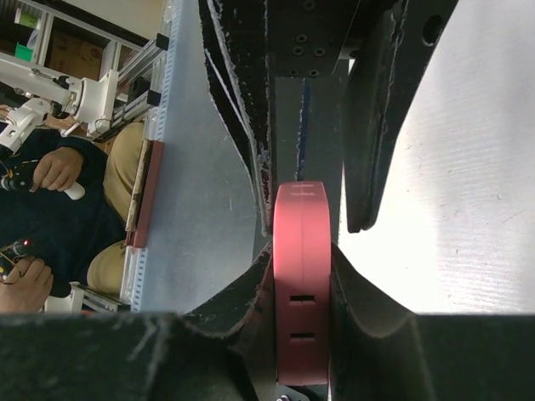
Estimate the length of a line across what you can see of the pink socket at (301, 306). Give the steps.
True span ≈ 6.8 cm
Edge pixels: (301, 182), (301, 385)
Span in pixels = 385 - 182 = 203 px
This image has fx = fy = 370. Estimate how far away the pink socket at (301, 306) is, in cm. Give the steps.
Depth = focal length * true span / span in pixels = 370 * 6.8 / 203 = 12.4 cm
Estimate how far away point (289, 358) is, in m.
0.112
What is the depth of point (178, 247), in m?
0.571
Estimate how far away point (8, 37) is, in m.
2.447
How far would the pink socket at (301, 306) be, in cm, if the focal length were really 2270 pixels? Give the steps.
Depth = focal length * true span / span in pixels = 2270 * 6.8 / 203 = 76.0 cm
